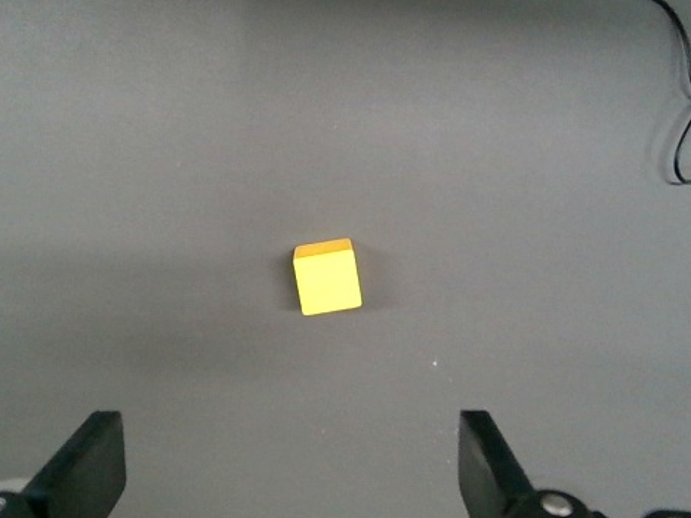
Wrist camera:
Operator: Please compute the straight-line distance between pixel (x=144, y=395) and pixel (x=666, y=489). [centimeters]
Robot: roughly 52.5 cm
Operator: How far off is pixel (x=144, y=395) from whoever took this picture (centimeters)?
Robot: Maybe 54.3 cm.
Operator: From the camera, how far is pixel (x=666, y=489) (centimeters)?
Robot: About 59.8 cm.
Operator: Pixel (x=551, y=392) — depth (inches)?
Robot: About 22.3 in.
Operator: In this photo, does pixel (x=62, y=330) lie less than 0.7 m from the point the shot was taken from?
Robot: Yep.
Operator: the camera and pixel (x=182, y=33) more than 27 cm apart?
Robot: Yep.
